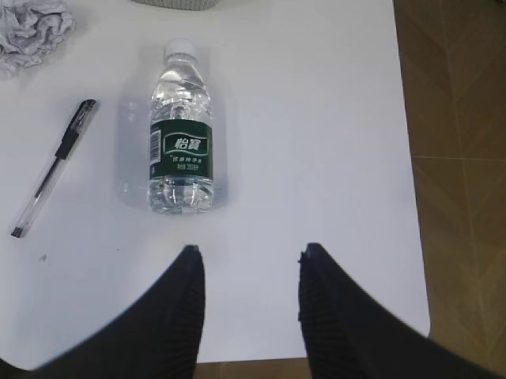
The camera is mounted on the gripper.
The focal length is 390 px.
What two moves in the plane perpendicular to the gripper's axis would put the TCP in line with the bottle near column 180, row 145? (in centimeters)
left 6.0cm; down 4.9cm
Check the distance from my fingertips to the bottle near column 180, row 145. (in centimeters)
24.7cm
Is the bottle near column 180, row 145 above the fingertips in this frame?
yes
